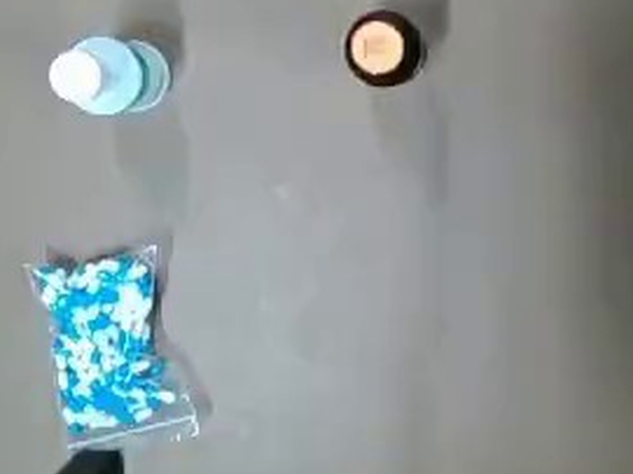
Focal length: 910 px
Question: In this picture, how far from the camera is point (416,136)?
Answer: About 59.4 centimetres.

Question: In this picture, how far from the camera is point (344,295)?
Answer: About 62.0 centimetres.

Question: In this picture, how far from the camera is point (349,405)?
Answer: About 63.3 centimetres.

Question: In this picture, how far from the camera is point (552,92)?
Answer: About 57.5 centimetres.

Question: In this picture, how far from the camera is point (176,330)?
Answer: About 64.3 centimetres.

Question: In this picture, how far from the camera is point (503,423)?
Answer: About 61.8 centimetres.

